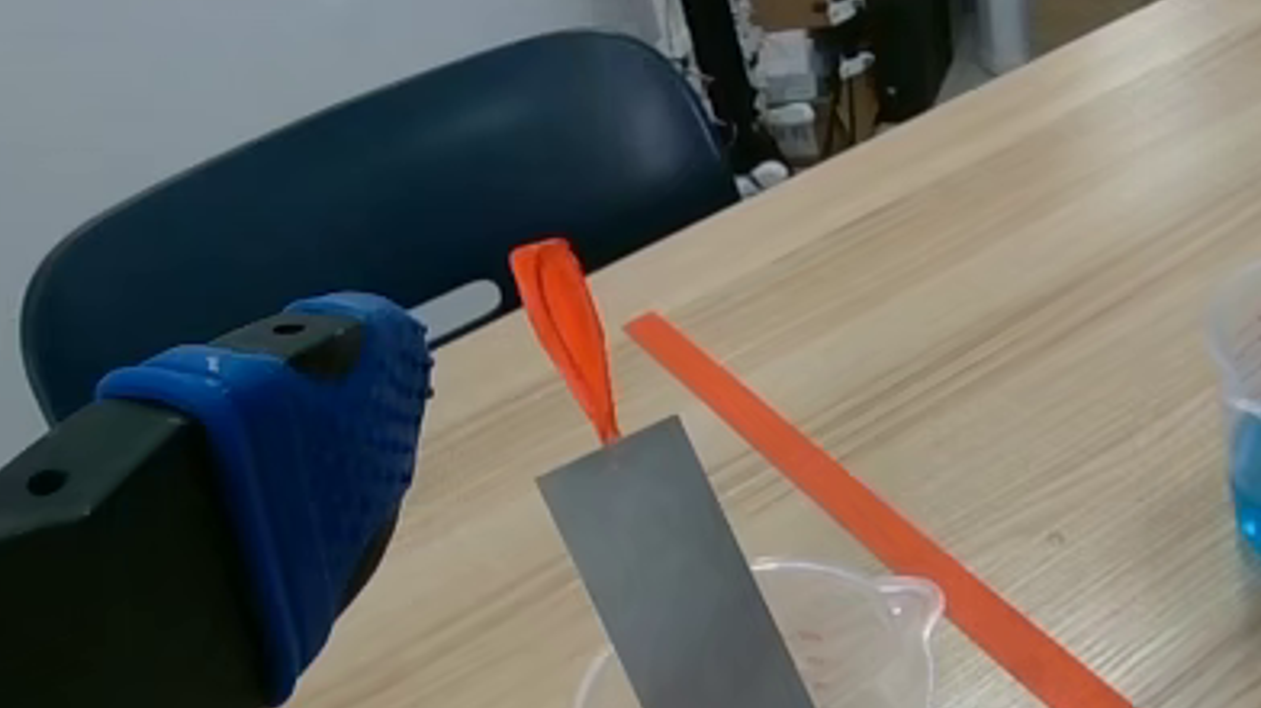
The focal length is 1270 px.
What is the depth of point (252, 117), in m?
1.338
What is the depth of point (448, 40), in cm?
163.6
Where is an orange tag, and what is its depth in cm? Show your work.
Position in the image: (561, 307)
Endpoints: (537, 245), (608, 441)
Span in the image = √((608 - 537)² + (441 - 245)²) = 208 px
Real span ≈ 5.8 cm
Depth = focal length · real span / span in the image = 1270 · 5.8 / 208 = 35.4 cm
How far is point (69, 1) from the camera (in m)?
1.142
